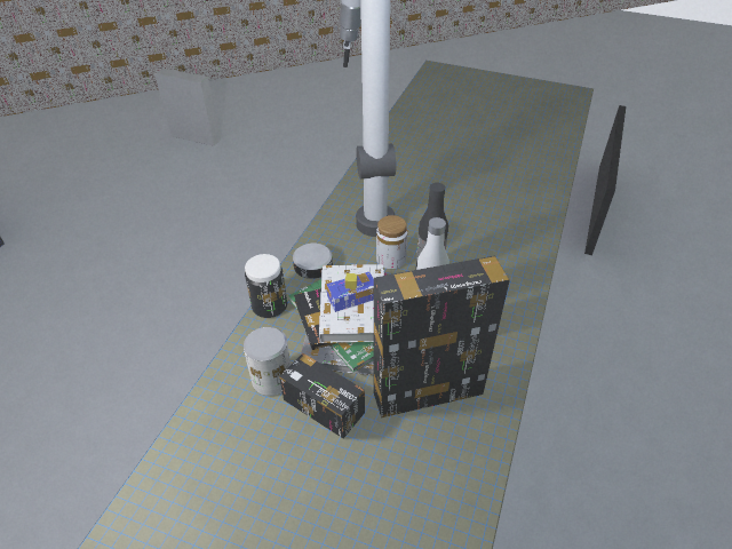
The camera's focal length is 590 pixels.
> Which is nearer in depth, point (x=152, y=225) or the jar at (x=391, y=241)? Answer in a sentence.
Between the jar at (x=391, y=241) and point (x=152, y=225), the nearer to the camera turns out to be the jar at (x=391, y=241).
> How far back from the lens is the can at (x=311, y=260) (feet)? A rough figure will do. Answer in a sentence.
Judging by eye, the can at (x=311, y=260) is 4 ft from the camera.
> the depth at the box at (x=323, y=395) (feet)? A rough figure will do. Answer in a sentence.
The distance from the camera to the box at (x=323, y=395) is 3 ft.
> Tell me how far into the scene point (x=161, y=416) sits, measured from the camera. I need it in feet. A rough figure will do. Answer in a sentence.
Point (x=161, y=416) has a depth from the camera of 7 ft.
